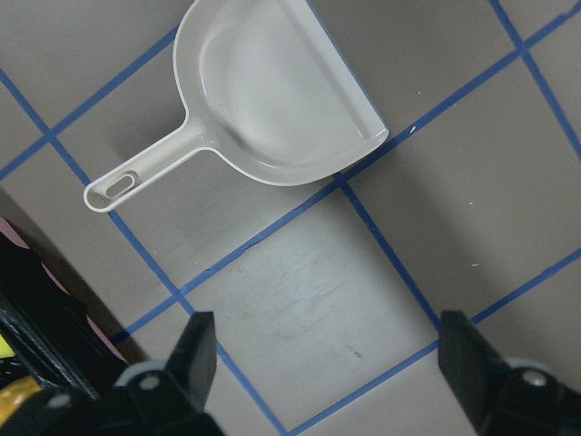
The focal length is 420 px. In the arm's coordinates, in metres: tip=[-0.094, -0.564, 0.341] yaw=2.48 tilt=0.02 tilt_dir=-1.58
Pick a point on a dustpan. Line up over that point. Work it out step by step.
Dustpan: pixel (273, 99)
Spot straight below the gripper: (318, 195)
Offset right in the image ≈ -0.049 m
Offset up in the image ≈ 0.108 m
Image right, in the arm's axes = (cos(yaw), sin(yaw)) = (cos(2.48), sin(2.48)) = (-0.789, 0.614)
Image up, in the arm's axes = (-sin(yaw), cos(yaw)) = (-0.614, -0.789)
Move = offset right · image right + offset up · image up = -0.049 · (-0.789, 0.614) + 0.108 · (-0.614, -0.789) = (-0.028, -0.115) m
New position = tip + move = (-0.094, -0.564) + (-0.028, -0.115) = (-0.122, -0.679) m
Length of the move = √((-0.028)² + (-0.115)²) = 0.118 m
Already lined up (within 0.02 m)? 0.118 ≥ 0.02, so no
